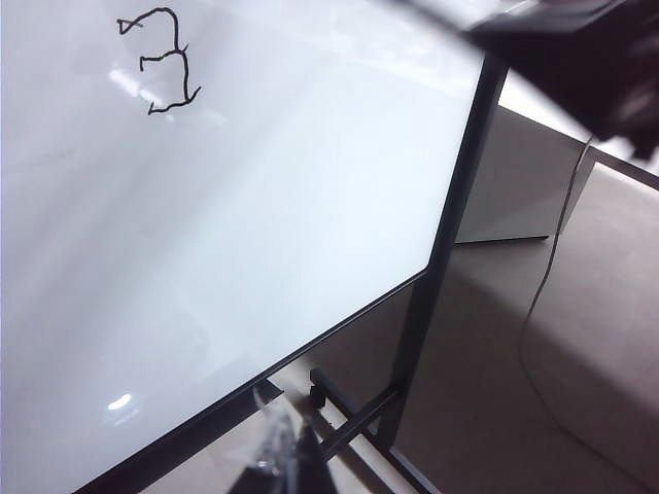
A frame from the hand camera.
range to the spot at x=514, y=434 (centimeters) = 130.2
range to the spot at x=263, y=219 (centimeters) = 42.7
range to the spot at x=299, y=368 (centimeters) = 143.8
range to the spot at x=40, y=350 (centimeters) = 34.1
